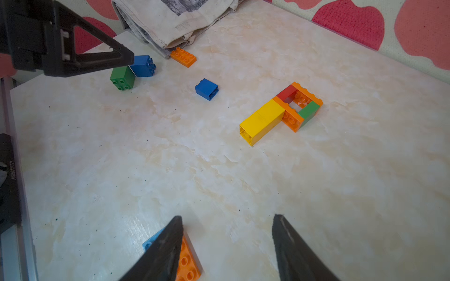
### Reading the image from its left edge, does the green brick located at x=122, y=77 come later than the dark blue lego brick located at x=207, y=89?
No.

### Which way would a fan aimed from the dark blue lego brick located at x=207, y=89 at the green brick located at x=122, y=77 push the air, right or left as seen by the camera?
Left.

